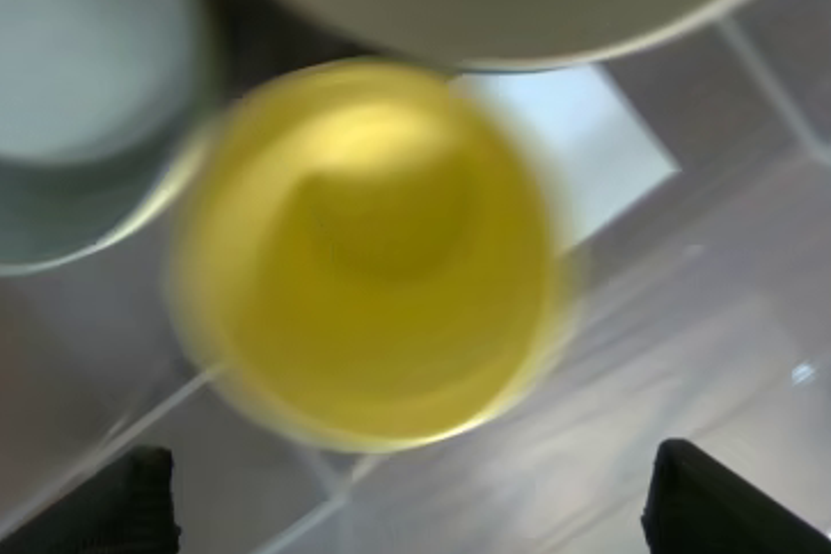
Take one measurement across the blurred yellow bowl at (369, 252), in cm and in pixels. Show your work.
Actual span ~ 7.8 cm
Edges: (313, 70), (408, 447)
Apparent span = sqrt((408 - 313)**2 + (447 - 70)**2) = 389 px
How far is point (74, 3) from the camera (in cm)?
24.0
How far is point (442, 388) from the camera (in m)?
0.162
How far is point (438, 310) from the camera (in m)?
0.200
